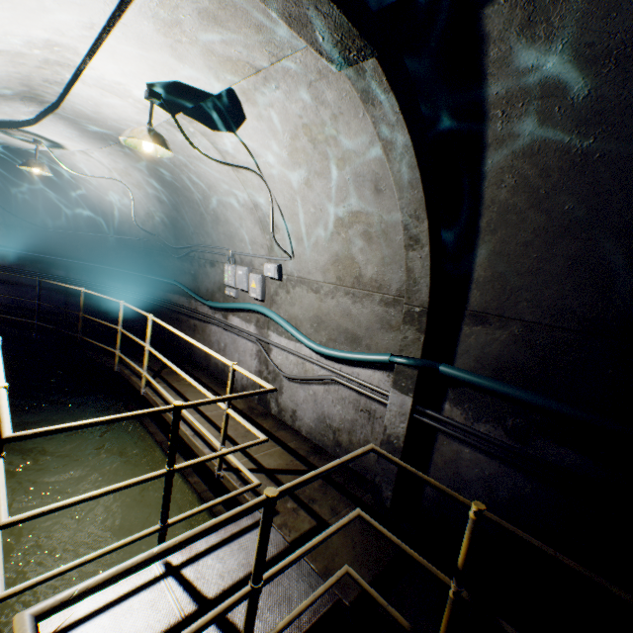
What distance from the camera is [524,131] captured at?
2020 millimetres

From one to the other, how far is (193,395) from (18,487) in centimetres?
233

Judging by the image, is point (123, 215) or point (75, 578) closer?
point (75, 578)

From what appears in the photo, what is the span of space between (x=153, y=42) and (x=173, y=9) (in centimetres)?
46

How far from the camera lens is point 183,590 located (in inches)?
88.1

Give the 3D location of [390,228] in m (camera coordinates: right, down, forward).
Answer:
(0.76, -0.90, 3.25)

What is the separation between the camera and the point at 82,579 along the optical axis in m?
3.12

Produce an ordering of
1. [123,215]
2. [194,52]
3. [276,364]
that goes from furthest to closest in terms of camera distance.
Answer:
[123,215] > [276,364] > [194,52]

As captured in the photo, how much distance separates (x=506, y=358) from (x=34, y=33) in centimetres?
464

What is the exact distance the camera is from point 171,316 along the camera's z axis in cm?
729

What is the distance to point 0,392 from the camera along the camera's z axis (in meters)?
2.05

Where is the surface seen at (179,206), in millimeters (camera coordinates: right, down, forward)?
(-2639, -2125, 6098)

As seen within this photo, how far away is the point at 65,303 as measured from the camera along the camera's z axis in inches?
328

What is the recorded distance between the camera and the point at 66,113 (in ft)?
12.8

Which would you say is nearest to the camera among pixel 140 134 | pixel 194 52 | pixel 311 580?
pixel 194 52

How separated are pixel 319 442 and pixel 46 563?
3122 millimetres

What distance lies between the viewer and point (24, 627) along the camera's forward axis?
0.88 meters

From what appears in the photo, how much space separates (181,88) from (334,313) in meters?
2.82

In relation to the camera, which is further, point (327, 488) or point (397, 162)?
point (327, 488)

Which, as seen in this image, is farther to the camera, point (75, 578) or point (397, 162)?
point (75, 578)

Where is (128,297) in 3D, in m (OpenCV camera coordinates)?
(-4.72, -0.48, 7.92)

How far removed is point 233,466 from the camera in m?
3.66

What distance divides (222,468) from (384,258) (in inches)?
117
